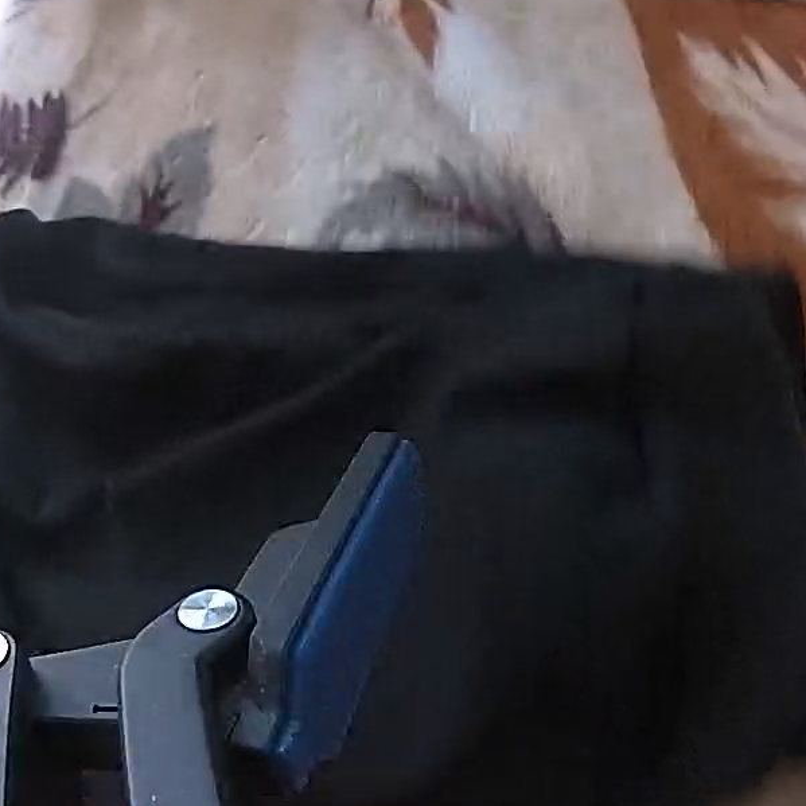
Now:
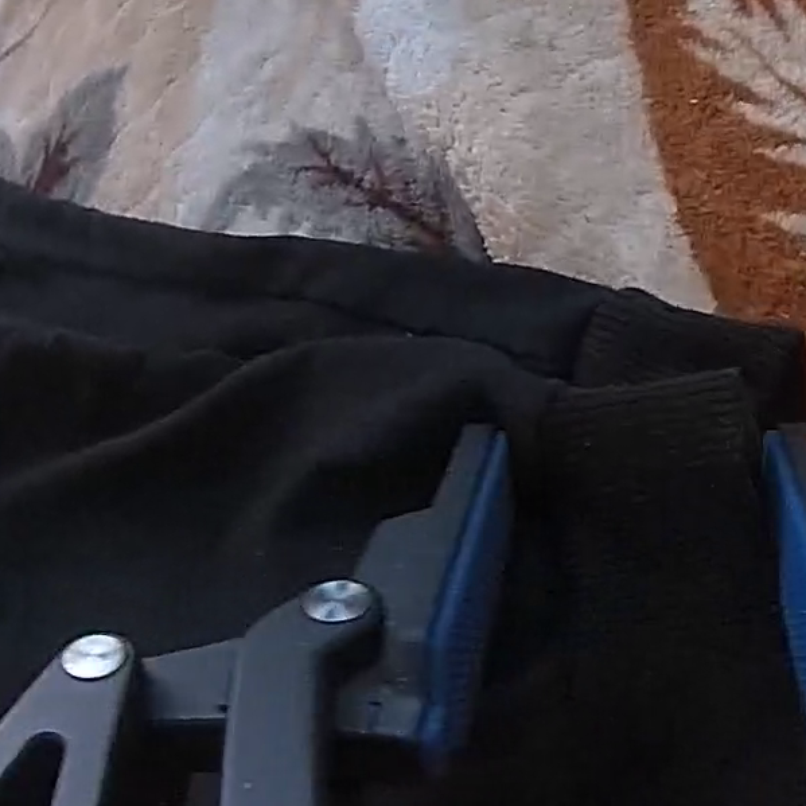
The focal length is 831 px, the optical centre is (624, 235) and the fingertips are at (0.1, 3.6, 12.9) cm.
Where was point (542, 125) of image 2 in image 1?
[594, 156]
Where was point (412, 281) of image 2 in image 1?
[503, 273]
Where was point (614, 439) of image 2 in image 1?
[674, 367]
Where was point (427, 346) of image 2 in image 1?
[531, 309]
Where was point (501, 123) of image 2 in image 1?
[564, 155]
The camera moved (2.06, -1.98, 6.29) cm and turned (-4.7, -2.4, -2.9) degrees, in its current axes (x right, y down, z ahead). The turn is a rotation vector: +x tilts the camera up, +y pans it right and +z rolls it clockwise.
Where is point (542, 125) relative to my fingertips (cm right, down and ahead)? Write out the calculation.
Same point in image 1: (594, 156)
Lens distortion: small
Without the rotation = (594, 156) rotated by (4.7, 2.4, 2.9) degrees = (635, 86)
Shift in x = 635 - 542 = 93 px
Pixels from centre = 635 - 624 = 11 px
Depth = (focal length * move right - pixels from centre * move ahead) / shift = (831 * 2.06 - 11 * 6.29) / 93 = (1711.86 - 69.19) / 93 = 1642.67 / 93 = 17.7 cm
Right of the camera = (x - centre x) * depth / focal length = (542 - 624) * 17.7 / 831 = -1.7 cm
Down from the camera = (y - centre y) * depth / focal length = (125 - 235) * 17.7 / 831 = -2.3 cm
From the fingertips = (right, down, depth) - fingertips = (-1.7, -2.3, 17.7) - (0.1, 3.6, 12.9) = (-1.8, -5.9, 4.8) cm
Is that point where the fingertips would close? no
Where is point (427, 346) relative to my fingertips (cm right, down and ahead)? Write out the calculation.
Same point in image 1: (531, 309)
Lens distortion: small
Without the rotation = (531, 309) rotated by (4.7, 2.4, 2.9) degrees = (565, 237)
Shift in x = 565 - 427 = 138 px
Pixels from centre = 565 - 624 = -59 px
Depth = (focal length * move right - pixels from centre * move ahead) / shift = (831 * 2.06 - (-59) * 6.29) / 138 = (1711.86 - (-371.11)) / 138 = 2082.97 / 138 = 15.1 cm
Right of the camera = (x - centre x) * depth / focal length = (427 - 624) * 15.1 / 831 = -3.6 cm
Down from the camera = (y - centre y) * depth / focal length = (346 - 235) * 15.1 / 831 = 2.0 cm
From the fingertips = (right, down, depth) - fingertips = (-3.6, 2.0, 15.1) - (0.1, 3.6, 12.9) = (-3.7, -1.6, 2.2) cm
Is that point where the fingertips would close? no
